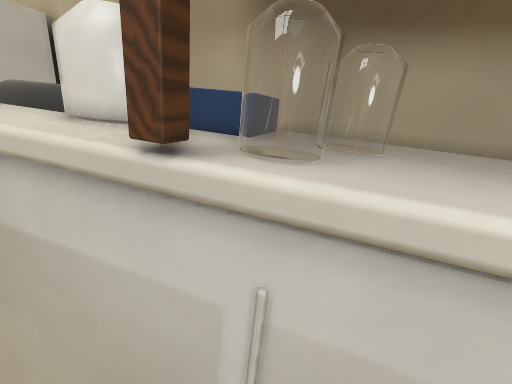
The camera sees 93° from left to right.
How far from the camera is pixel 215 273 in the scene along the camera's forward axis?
0.851ft

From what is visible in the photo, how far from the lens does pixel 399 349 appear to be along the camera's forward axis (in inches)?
8.32

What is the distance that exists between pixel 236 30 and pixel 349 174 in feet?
1.862

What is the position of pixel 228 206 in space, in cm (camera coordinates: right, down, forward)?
(-2.4, 1.2, 20.8)

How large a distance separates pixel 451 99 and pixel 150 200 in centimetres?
60.7

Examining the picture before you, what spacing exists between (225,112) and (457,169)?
33.7 centimetres

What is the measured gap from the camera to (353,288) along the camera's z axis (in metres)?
0.210

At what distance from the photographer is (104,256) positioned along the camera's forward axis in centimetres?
31.7

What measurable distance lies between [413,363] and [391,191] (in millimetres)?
156

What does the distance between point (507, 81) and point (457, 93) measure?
0.256ft

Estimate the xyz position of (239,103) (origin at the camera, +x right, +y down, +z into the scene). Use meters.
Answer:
(-0.027, -0.143, 0.393)

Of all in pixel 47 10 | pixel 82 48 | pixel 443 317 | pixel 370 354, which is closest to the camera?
pixel 443 317

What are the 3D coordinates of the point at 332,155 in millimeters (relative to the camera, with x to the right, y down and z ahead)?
(99, -47, 313)

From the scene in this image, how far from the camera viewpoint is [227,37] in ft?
2.041

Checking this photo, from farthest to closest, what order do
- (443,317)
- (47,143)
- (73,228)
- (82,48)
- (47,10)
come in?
1. (47,10)
2. (82,48)
3. (73,228)
4. (47,143)
5. (443,317)

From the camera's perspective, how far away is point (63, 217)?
324mm

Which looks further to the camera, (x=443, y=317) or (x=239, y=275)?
(x=239, y=275)

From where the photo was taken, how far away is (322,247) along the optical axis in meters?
0.209

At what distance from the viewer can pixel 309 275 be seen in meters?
0.221

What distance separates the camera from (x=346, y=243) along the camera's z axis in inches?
7.92

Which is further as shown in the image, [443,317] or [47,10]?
[47,10]

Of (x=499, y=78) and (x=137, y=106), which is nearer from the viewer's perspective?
(x=137, y=106)

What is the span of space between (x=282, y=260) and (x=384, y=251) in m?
0.086
